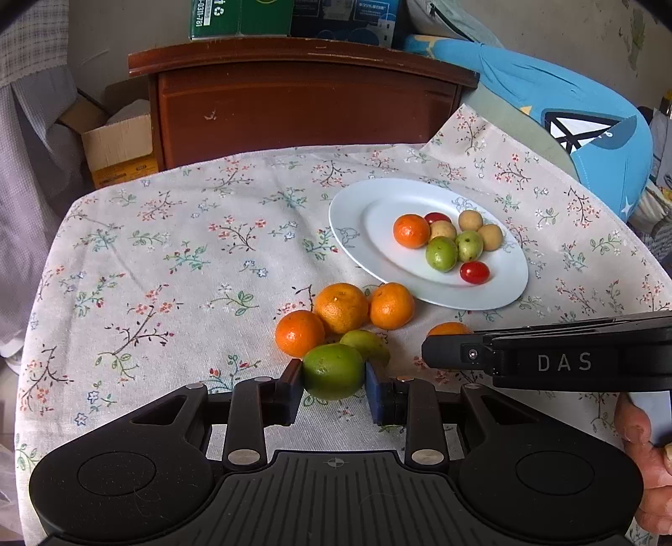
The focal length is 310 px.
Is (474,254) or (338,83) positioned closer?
(474,254)

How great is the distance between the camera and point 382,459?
0.061m

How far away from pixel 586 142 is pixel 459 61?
0.274 m

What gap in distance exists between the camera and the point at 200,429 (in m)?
0.080

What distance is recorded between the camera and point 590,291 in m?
0.284

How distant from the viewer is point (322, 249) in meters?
0.271

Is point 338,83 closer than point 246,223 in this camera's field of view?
No

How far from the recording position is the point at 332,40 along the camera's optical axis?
0.932 ft

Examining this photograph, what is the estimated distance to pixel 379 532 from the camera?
0.041 metres

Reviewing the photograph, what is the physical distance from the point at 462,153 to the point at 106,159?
1.893ft

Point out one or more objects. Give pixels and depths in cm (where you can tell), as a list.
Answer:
- round green fruit [332,370]: 14.0 cm
- dark wooden cabinet [303,114]: 36.2 cm
- open cardboard box [118,143]: 36.8 cm
- blue cushion [588,126]

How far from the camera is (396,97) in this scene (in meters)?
0.387

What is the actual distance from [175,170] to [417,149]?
14.41 inches

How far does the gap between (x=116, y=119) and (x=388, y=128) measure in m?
0.542

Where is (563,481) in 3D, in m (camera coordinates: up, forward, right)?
(-0.040, 0.043, 0.047)

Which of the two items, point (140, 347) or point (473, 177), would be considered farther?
point (473, 177)

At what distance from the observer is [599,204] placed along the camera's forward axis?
272 mm

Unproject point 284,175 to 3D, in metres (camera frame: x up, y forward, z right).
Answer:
(0.137, 0.352, -0.062)
